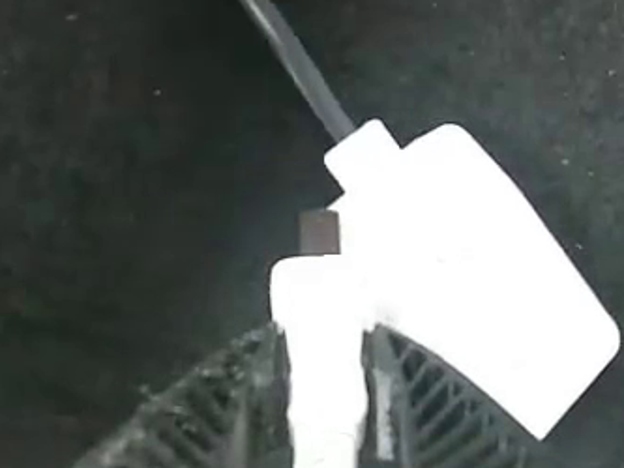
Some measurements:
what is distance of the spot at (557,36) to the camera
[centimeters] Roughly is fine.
The spot at (557,36) sits about 15 centimeters away.
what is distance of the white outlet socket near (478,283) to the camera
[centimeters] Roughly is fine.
The white outlet socket near (478,283) sits about 14 centimeters away.
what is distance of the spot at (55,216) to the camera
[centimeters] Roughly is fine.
The spot at (55,216) sits about 16 centimeters away.
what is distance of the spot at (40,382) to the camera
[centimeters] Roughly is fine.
The spot at (40,382) sits about 16 centimeters away.
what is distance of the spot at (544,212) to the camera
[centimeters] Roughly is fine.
The spot at (544,212) sits about 15 centimeters away.
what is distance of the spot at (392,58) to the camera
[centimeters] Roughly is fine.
The spot at (392,58) sits about 15 centimeters away.
